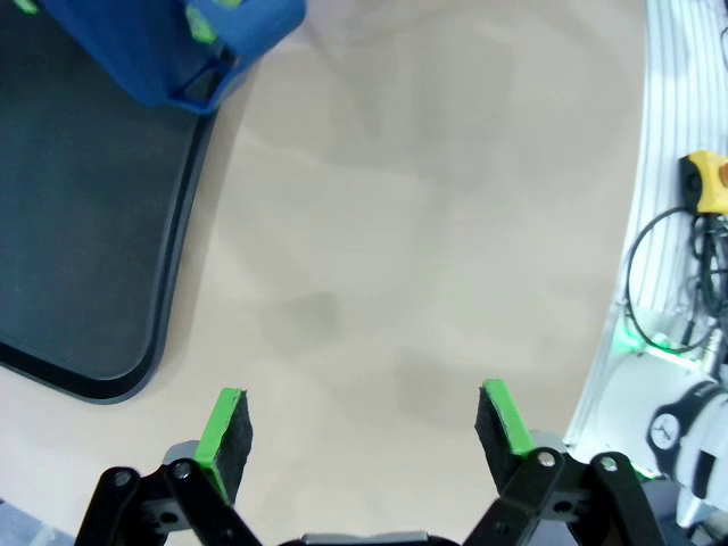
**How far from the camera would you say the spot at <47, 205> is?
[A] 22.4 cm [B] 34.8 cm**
[A] 22.4 cm

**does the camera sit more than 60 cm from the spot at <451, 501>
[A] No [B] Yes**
[A] No

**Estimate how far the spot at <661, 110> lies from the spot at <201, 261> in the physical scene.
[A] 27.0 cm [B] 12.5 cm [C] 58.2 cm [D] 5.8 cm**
[C] 58.2 cm

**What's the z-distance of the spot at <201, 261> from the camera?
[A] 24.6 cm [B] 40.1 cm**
[A] 24.6 cm

